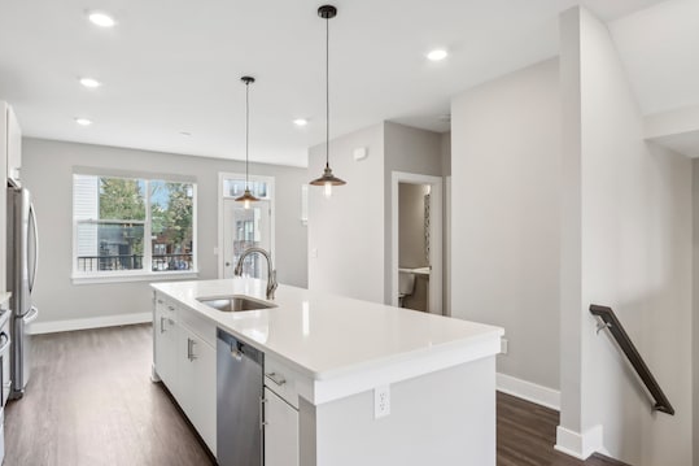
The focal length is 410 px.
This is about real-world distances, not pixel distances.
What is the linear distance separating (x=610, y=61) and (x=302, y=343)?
2682 millimetres

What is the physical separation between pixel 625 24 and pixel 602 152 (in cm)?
83

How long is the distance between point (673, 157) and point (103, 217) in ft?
22.0

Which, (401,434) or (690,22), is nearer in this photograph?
(401,434)

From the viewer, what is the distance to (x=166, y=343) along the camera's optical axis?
10.3 feet

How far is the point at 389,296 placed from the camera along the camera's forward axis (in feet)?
15.3

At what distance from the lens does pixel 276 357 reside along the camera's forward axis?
152cm

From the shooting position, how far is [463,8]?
2455 mm

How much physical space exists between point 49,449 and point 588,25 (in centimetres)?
418

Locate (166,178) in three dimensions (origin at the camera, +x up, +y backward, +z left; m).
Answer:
(0.85, -6.20, 2.87)

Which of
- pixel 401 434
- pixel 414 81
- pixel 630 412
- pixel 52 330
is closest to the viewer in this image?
pixel 401 434

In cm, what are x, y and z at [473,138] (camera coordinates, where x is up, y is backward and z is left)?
(85, -371, -111)

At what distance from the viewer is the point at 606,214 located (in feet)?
8.62

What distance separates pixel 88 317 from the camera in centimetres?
559

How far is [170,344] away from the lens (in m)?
3.02

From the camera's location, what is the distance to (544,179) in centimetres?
318

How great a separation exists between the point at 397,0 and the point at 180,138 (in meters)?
3.94

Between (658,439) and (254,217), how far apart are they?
5.98 metres

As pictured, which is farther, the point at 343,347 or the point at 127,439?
the point at 127,439

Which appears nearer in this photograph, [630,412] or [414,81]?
[630,412]

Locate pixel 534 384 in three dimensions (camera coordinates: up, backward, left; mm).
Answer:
(-1201, -3290, -1459)

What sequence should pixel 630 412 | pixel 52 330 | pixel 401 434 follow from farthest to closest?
pixel 52 330 → pixel 630 412 → pixel 401 434

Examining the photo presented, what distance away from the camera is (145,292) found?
6.03 m
